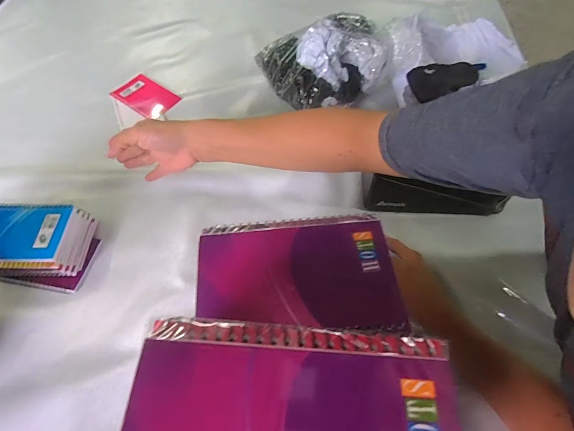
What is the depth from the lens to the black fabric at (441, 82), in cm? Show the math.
Opposite edges: (411, 90), (485, 63)
Actual size across the view ≈ 12.9 cm
Size in pixels = √((485 − 411)² + (90 − 63)²) = 79 px
Focal length ≈ 330 px
Depth = focal length × actual size ÷ size in pixels = 330 × 12.9 ÷ 79 = 53.9 cm
